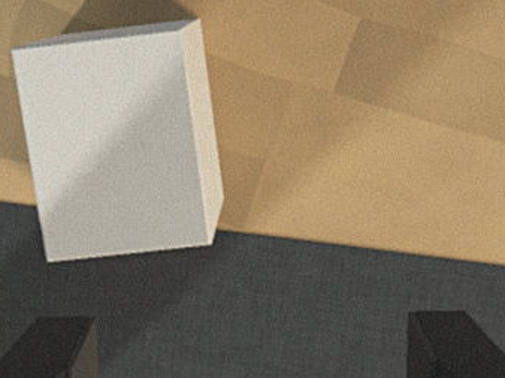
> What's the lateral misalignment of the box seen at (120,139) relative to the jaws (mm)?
Around 48 millimetres left.
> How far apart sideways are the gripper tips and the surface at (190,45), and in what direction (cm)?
Approximately 2.3 centimetres left.
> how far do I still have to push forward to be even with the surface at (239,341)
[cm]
Something like 21.0 centimetres.
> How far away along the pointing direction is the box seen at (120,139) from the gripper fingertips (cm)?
About 15.2 centimetres.
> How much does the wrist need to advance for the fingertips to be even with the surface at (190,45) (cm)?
Still 16.7 centimetres.
